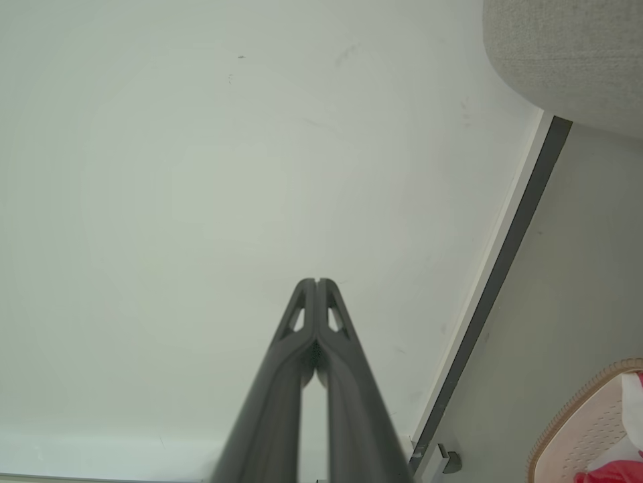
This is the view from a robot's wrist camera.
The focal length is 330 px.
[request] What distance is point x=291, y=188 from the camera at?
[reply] Approximately 24.6 inches.
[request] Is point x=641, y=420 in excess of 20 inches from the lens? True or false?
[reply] false
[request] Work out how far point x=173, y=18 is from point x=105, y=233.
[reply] roughly 15.7 inches
